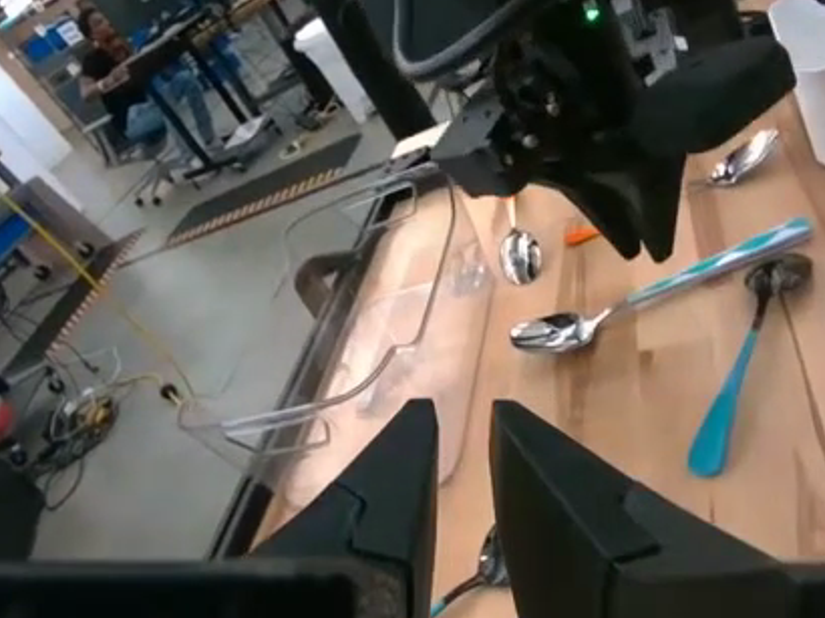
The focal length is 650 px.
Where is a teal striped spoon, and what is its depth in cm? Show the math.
Pixel: (556, 335)
Edge pixels: (519, 348), (810, 235)
Size in the image = √((810 − 519)² + (348 − 235)²) = 312 px
Physical size ≈ 19.6 cm
Distance = focal length × physical size ÷ size in the image = 650 × 19.6 ÷ 312 = 40.8 cm
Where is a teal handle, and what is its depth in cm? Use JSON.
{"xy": [789, 234], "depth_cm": 41.0}
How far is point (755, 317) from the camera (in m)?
0.386
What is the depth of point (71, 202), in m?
4.814
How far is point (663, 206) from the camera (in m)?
0.338
